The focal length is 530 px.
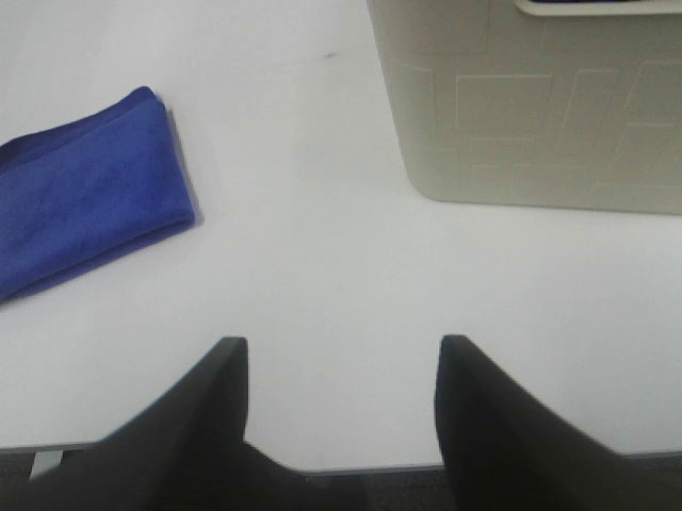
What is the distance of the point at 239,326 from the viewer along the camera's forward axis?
36.8 centimetres

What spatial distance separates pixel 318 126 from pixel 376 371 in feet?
0.709

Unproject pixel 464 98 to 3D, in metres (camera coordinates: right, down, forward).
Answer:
(0.063, -0.072, 0.276)

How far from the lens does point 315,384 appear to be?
1.110 ft

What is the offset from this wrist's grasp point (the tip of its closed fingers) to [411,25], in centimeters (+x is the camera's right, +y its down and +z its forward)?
(3.1, -12.6, 11.9)

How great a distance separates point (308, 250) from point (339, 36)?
0.229 m

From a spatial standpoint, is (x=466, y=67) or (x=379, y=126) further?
(x=379, y=126)

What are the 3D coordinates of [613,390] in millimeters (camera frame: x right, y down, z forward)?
(156, 88, 308)

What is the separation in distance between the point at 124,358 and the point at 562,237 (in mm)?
309

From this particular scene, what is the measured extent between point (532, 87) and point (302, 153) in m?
0.218

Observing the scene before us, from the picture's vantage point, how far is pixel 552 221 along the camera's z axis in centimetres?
36.5

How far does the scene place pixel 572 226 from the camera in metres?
0.362

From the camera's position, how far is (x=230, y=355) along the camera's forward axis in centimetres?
10.4

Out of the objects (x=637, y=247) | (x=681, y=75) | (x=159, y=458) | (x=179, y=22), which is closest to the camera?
(x=159, y=458)

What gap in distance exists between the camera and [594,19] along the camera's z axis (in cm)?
21.7

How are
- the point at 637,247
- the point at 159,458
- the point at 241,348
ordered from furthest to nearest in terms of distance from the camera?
the point at 637,247 → the point at 241,348 → the point at 159,458

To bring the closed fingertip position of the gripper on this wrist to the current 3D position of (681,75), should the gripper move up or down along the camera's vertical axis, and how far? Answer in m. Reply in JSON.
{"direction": "up", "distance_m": 0.102}

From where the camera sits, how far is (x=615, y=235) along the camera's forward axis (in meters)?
0.353

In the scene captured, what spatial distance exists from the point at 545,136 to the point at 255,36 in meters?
0.333

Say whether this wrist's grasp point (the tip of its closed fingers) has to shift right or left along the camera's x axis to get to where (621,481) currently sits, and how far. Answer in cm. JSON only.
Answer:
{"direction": "right", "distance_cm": 3.5}

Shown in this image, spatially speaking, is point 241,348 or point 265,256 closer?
point 241,348

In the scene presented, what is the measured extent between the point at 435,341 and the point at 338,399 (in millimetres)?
71

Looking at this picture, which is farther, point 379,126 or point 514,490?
point 379,126

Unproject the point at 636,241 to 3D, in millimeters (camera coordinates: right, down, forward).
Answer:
(192, 3, 349)

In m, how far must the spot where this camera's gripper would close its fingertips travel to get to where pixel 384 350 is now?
0.228

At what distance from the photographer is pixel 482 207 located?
383 millimetres

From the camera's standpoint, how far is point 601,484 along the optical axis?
0.066m
